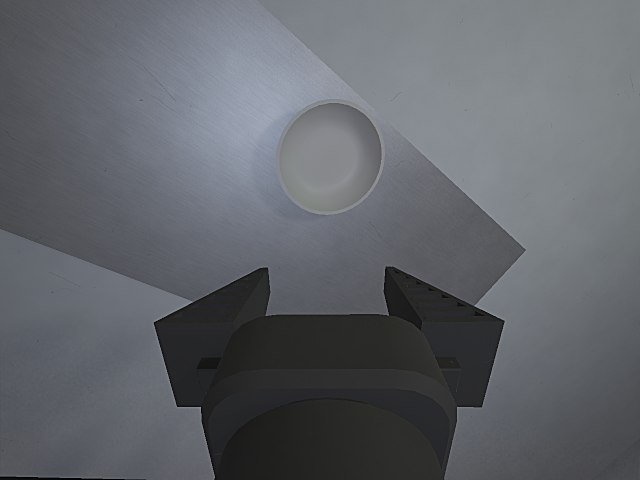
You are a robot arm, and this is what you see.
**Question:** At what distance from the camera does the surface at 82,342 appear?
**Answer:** 28.6 cm

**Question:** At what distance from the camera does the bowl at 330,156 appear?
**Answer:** 26.6 cm

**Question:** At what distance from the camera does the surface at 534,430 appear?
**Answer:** 62.2 cm

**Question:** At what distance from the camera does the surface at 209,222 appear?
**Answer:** 26.7 cm

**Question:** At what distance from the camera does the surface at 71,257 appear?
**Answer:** 25.2 cm

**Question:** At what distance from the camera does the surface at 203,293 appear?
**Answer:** 29.5 cm

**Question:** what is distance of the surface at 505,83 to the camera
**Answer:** 28.5 cm

